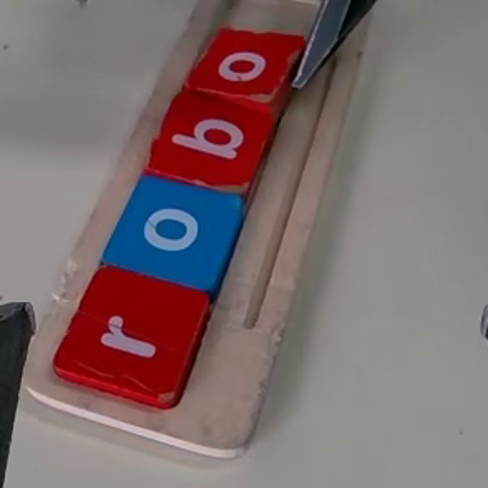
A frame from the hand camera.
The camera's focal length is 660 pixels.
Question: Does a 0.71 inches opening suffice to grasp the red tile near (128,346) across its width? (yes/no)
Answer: No.

